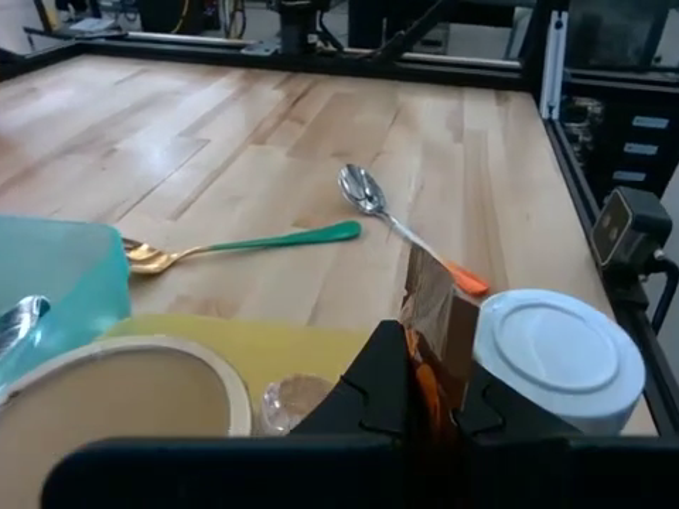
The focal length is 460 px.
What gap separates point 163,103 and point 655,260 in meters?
0.553

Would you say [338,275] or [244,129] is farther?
[244,129]

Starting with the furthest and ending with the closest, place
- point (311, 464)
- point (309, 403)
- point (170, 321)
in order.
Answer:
point (170, 321) → point (309, 403) → point (311, 464)

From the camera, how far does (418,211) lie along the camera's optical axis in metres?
0.379

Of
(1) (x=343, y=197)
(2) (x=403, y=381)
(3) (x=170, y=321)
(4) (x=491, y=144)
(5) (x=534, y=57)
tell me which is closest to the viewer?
(2) (x=403, y=381)

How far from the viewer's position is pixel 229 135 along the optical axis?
19.93 inches

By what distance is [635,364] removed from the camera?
0.111m

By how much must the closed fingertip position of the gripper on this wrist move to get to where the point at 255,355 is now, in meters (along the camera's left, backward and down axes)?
(0.048, -0.073, 0.020)

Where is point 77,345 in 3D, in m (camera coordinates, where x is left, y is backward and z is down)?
(0.118, -0.210, 0.041)

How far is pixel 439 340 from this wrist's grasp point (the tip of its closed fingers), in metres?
0.032

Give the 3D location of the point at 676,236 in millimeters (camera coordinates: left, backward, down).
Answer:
(-1412, -1834, -74)

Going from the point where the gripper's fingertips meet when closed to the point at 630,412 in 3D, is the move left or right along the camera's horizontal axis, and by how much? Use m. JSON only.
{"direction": "right", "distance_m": 0.053}

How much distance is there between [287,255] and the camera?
330 mm

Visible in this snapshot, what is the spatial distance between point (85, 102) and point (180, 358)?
534mm

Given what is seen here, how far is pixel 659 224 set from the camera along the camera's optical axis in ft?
0.882

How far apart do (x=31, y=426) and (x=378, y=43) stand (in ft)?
3.789

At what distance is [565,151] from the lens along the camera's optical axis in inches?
19.06

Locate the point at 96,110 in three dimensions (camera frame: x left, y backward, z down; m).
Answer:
(0.289, -0.559, -0.171)

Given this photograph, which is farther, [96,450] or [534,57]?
[534,57]

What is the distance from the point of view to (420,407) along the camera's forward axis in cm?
8.0

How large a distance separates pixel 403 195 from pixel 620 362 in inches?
11.86

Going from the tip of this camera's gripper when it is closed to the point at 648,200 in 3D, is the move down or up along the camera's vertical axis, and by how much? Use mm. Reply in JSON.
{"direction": "up", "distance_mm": 56}

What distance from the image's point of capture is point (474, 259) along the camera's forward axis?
32.5cm

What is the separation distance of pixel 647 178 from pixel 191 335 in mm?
729

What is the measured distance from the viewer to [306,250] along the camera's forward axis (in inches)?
13.11

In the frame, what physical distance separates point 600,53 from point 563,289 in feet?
6.242

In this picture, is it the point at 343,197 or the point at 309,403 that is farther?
the point at 343,197
